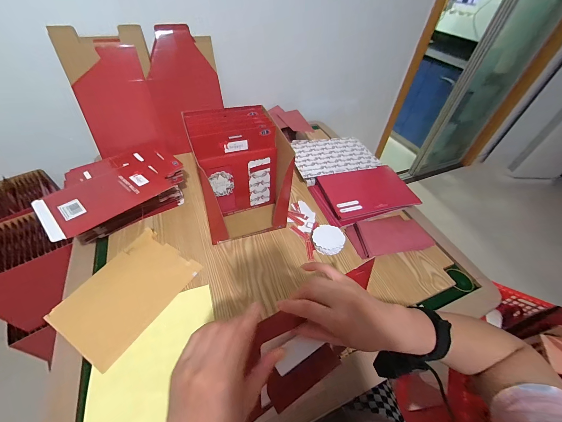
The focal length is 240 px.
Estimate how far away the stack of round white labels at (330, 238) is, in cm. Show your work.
Edge pixels: (311, 239), (346, 239)
Real size ≈ 8.8 cm
Apparent size = 346 - 311 = 35 px
Distance = focal length · real size / apparent size = 240 · 8.8 / 35 = 60.3 cm
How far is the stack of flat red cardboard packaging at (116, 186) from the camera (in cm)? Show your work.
Edge pixels: (39, 221), (172, 155)
Real size ≈ 40.1 cm
Apparent size = √((172 - 39)² + (221 - 155)²) = 148 px
Distance = focal length · real size / apparent size = 240 · 40.1 / 148 = 65.0 cm
